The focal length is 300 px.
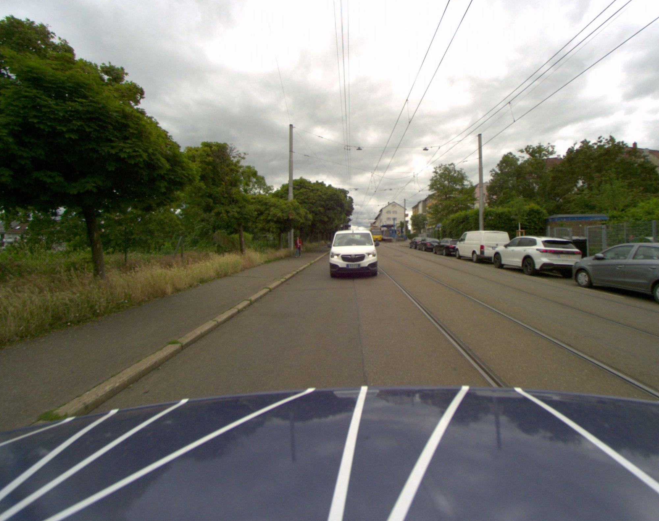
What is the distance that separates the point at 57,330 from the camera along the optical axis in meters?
5.49

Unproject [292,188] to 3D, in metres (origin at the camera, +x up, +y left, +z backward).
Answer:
(6.19, 2.95, -25.62)

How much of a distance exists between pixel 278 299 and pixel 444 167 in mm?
39621

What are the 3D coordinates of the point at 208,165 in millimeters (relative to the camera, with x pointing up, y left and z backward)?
(4135, 5106, -13405)

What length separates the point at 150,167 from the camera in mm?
5712

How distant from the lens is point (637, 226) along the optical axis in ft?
39.6

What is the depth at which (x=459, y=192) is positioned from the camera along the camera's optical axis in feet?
127

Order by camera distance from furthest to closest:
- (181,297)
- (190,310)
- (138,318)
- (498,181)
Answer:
1. (498,181)
2. (181,297)
3. (190,310)
4. (138,318)

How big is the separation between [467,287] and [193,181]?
331 inches

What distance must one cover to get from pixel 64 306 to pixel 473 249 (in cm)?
1758

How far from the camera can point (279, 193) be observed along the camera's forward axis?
2948 centimetres

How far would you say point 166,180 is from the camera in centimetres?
627

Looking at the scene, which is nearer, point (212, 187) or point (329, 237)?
point (212, 187)

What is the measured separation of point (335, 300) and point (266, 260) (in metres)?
9.80

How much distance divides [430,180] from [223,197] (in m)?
34.8

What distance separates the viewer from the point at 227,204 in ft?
45.5

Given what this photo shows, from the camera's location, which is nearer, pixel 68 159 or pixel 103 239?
pixel 68 159

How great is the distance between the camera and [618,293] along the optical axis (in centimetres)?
736

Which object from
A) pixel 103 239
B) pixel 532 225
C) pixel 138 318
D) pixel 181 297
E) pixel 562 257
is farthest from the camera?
pixel 532 225

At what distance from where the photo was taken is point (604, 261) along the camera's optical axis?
306 inches

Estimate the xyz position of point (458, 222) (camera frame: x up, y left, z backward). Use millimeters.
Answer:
(4004, -13709, -29938)

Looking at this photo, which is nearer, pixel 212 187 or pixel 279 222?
pixel 212 187

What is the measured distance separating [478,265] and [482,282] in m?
7.58
